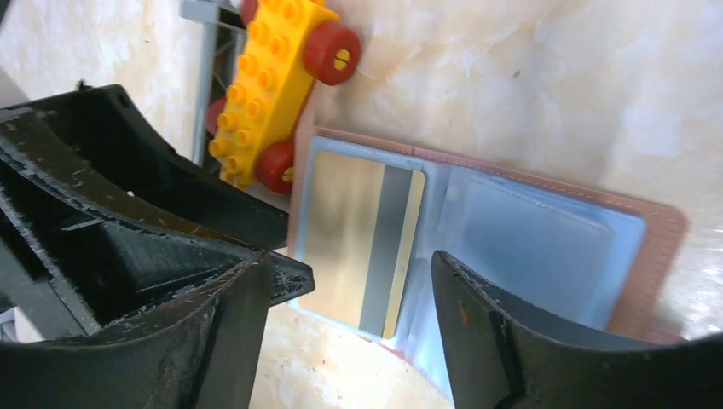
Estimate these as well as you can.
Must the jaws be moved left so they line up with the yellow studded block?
Yes
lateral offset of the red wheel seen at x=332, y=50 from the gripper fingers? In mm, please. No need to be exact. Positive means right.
-9
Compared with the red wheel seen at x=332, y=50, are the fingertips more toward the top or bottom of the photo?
Bottom
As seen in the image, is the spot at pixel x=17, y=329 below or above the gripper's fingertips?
Below
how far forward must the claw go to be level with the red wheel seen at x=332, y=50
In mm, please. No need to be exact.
77
